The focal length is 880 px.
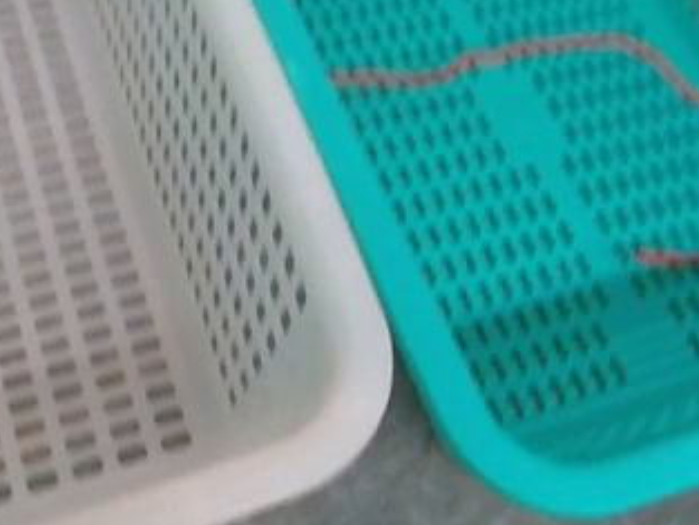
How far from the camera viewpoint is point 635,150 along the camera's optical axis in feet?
1.318

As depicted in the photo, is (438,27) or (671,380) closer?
(671,380)

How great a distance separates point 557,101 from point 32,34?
23.6cm

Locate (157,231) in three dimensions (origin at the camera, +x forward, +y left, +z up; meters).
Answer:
(0.335, 0.075, 0.012)

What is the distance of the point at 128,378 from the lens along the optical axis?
31.0 centimetres

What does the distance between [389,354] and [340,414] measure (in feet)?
0.069

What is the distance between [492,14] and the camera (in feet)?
1.407

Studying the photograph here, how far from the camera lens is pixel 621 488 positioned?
0.708 feet

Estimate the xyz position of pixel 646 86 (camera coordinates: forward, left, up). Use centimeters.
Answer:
(42.1, -13.6, 8.1)

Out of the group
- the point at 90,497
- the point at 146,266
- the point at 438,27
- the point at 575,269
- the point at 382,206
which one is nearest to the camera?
the point at 382,206

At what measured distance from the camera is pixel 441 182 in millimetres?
376

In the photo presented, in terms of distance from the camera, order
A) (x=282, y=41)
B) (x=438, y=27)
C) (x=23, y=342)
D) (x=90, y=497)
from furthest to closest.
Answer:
(x=438, y=27), (x=23, y=342), (x=90, y=497), (x=282, y=41)

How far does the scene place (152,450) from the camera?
0.299m

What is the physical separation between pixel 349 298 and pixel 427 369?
27 millimetres

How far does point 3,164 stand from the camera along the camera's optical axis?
344 mm

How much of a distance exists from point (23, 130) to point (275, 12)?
0.462 ft

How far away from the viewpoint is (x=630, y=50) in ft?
1.411

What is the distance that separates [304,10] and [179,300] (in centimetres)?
16.4

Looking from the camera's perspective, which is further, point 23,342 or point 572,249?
point 572,249

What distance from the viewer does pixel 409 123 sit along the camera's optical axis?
388 millimetres

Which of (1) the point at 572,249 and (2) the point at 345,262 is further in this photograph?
(1) the point at 572,249

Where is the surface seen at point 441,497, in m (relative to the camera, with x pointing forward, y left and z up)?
(0.315, -0.032, -0.083)

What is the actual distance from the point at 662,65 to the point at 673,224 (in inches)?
3.46
